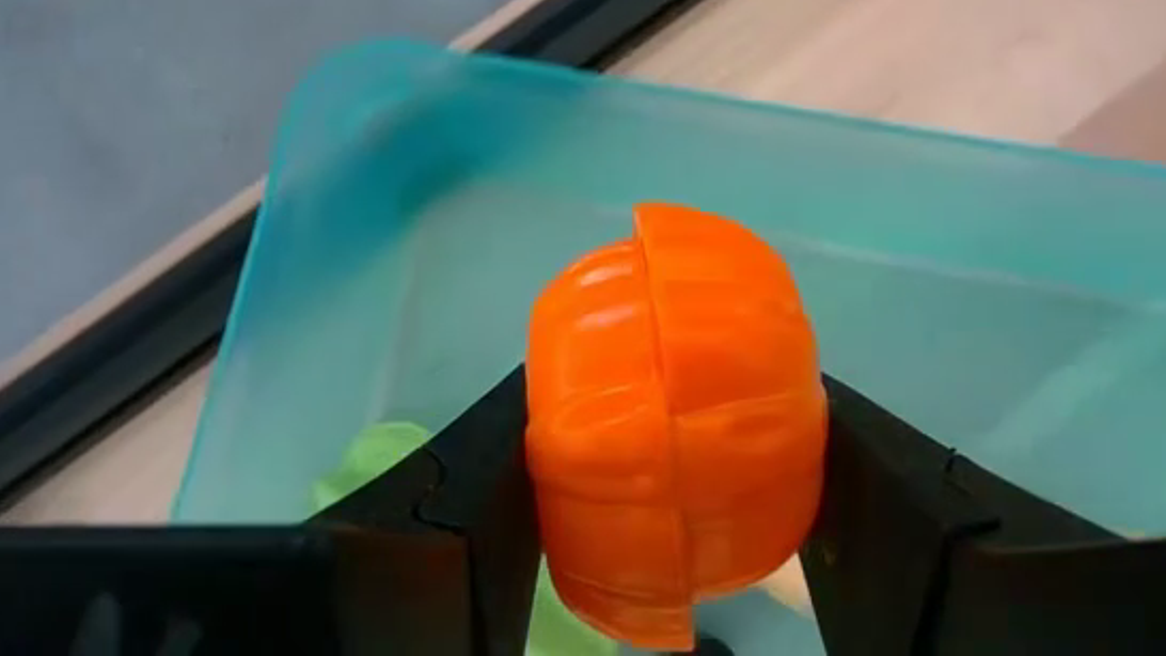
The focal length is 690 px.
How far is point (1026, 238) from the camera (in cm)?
18.0
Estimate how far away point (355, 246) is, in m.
0.192
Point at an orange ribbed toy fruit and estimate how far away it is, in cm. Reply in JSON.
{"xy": [675, 419], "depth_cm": 7.4}
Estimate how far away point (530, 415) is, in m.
0.083
